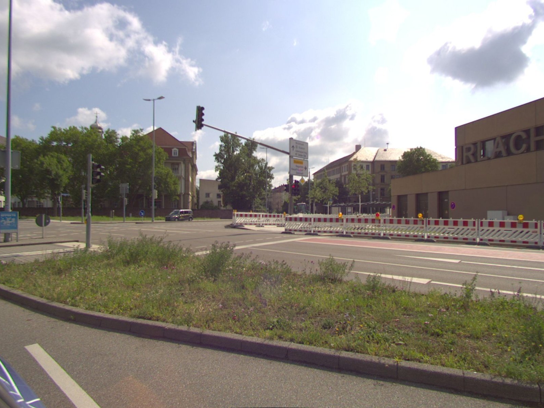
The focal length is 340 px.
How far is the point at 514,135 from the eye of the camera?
20.6m

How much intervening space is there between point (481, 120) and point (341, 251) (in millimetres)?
18145

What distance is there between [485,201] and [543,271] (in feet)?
56.5

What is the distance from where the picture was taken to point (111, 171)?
7910 cm

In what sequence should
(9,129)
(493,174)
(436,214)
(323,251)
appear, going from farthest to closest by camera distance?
(436,214)
(493,174)
(9,129)
(323,251)

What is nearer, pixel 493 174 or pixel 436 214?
pixel 493 174

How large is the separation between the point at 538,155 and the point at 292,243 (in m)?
15.7

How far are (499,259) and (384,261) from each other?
3.26 meters

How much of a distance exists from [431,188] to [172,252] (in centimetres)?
2554

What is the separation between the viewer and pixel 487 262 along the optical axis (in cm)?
906

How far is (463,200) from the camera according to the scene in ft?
81.5

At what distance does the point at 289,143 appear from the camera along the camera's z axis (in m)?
22.0

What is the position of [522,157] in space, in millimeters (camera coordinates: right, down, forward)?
(14887, -2693, 20033)

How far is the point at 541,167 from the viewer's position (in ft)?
62.0

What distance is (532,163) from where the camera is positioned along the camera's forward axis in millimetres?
19487

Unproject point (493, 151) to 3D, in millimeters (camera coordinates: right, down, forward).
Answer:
(14530, -3320, 22128)

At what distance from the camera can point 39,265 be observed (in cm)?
800

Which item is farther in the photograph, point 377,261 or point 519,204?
point 519,204

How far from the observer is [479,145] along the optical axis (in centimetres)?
2326

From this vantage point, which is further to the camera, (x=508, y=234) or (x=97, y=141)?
(x=97, y=141)

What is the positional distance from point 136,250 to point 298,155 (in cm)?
1577

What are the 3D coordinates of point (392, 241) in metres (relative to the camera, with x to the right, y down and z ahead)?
(5.39, 1.65, 15.11)

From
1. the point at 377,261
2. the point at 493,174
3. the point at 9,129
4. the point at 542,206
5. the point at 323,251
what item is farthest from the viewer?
the point at 493,174
